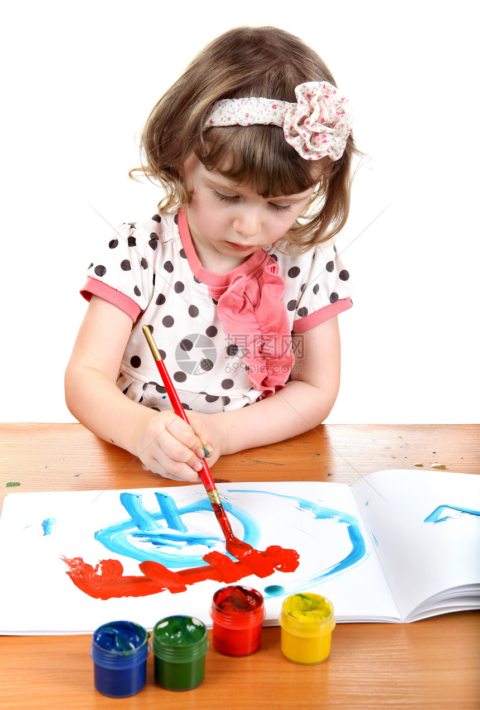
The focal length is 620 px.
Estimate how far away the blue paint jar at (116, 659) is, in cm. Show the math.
Edges: (119, 620), (119, 698)
True size ≈ 5.8 cm
Apparent size = 698 - 620 = 78 px
Depth = focal length × true size / apparent size = 620 × 5.8 / 78 = 46.1 cm
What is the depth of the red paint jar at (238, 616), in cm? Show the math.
Edges: (238, 585), (238, 656)
True size ≈ 5.8 cm
Apparent size = 656 - 585 = 71 px
Depth = focal length × true size / apparent size = 620 × 5.8 / 71 = 50.6 cm
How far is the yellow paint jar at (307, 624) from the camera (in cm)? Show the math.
Edges: (307, 592), (307, 663)
True size ≈ 5.8 cm
Apparent size = 663 - 592 = 71 px
Depth = focal length × true size / apparent size = 620 × 5.8 / 71 = 50.6 cm
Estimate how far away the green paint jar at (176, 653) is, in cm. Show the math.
Edges: (180, 615), (180, 691)
True size ≈ 5.8 cm
Apparent size = 691 - 615 = 76 px
Depth = focal length × true size / apparent size = 620 × 5.8 / 76 = 47.3 cm
